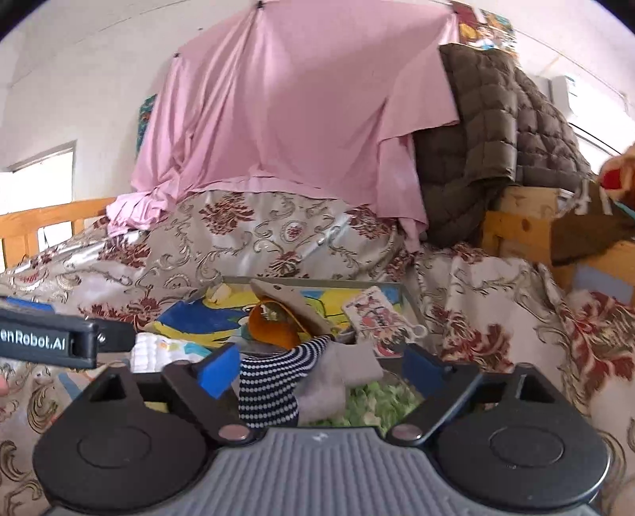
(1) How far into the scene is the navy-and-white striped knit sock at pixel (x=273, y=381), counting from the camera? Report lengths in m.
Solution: 0.165
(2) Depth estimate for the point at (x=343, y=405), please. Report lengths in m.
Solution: 0.175
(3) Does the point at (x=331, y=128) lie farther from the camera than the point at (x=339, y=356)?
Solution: Yes
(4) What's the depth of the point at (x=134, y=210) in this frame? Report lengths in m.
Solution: 0.761
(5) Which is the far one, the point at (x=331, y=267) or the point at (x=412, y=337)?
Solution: point at (x=331, y=267)
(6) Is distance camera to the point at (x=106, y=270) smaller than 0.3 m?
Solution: No
